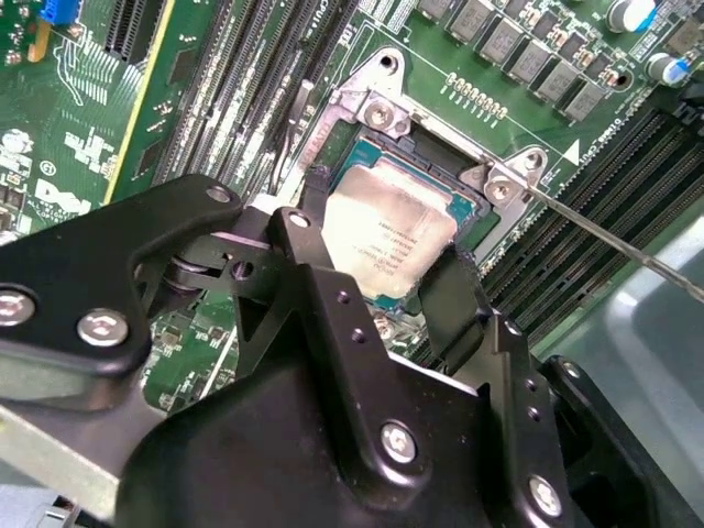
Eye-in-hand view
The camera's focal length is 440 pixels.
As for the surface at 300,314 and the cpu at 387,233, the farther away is the cpu at 387,233.
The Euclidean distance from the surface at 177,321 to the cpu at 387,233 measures 100 mm.
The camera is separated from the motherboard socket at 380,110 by 130 mm.
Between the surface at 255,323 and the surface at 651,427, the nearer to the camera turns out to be the surface at 255,323.
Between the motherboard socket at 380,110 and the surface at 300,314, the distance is 74 mm.
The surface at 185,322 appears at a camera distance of 184 mm.
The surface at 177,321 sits 184 mm from the camera.
